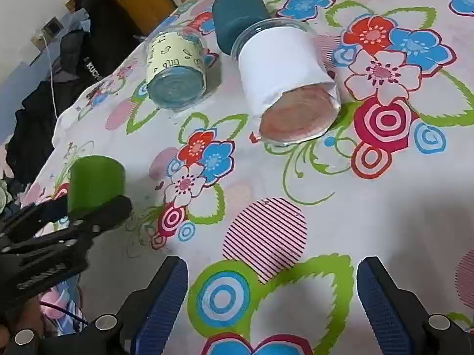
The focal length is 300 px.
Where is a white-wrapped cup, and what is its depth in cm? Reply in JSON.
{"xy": [291, 95], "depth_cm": 18.5}
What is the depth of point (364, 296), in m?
0.108
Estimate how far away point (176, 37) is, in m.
0.280
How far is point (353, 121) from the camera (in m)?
0.220
